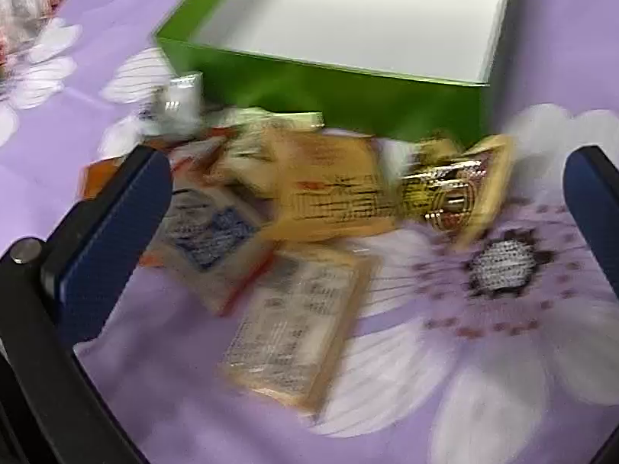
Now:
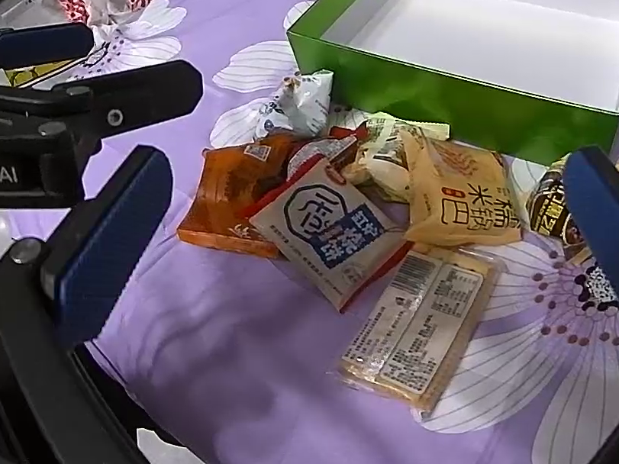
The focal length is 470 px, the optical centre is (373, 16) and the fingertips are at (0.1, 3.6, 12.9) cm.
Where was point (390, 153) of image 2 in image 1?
[254, 150]
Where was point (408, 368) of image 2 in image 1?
[287, 372]
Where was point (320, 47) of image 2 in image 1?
[187, 49]
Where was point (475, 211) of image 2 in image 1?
[337, 202]
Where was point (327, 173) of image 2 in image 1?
[193, 176]
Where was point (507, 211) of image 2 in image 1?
[376, 199]
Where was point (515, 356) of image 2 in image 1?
[401, 353]
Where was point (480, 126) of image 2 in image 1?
[352, 111]
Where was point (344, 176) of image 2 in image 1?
[210, 177]
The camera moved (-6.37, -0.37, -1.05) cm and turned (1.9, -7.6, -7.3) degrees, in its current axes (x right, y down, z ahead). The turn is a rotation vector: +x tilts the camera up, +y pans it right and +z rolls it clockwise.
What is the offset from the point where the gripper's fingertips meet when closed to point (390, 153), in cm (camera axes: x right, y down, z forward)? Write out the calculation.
Match in image 1: (254, 150)
Lens distortion: too large to triangulate
Depth ≈ 31.0 cm
Right of the camera ≈ 1.1 cm
Down from the camera ≈ 9.4 cm
From the fingertips = (right, down, depth) - fingertips = (1.1, 9.4, 31.0) - (0.1, 3.6, 12.9) = (1.0, 5.8, 18.1) cm
If I closed now, would that point be between the fingertips? no
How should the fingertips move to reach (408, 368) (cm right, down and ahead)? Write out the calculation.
Match in image 1: (287, 372)
Lens distortion: too large to triangulate
Depth ≈ 20.1 cm
Right of the camera ≈ 1.9 cm
Down from the camera ≈ 19.1 cm
From the fingertips = (right, down, depth) - fingertips = (1.9, 19.1, 20.1) - (0.1, 3.6, 12.9) = (1.8, 15.5, 7.2) cm
If I closed now, would that point be between the fingertips? no
